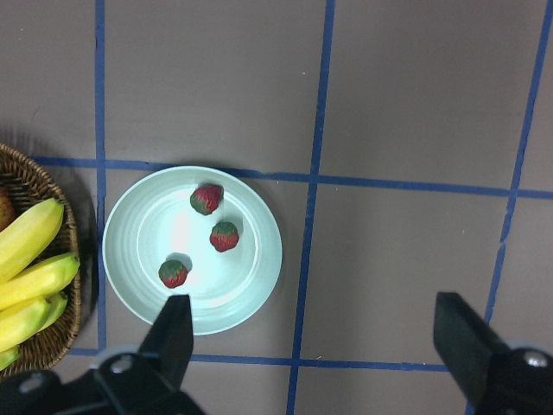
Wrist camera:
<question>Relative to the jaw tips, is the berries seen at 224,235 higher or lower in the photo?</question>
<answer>The berries seen at 224,235 is higher in the photo.</answer>
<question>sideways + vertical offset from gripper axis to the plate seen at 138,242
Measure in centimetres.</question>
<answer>To center the plate seen at 138,242 on the tool axis, the gripper moves 18.3 cm to the left and 6.4 cm down.</answer>
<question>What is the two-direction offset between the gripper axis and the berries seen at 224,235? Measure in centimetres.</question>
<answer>You'd move 8.2 cm to the left and 5.1 cm down.</answer>
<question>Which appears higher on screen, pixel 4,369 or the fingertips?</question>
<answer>The fingertips are higher in the shot.</answer>
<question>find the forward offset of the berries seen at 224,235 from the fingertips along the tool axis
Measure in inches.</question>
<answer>10.8 in.</answer>
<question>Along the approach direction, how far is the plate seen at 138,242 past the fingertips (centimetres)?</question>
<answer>About 29.0 cm along the axis.</answer>
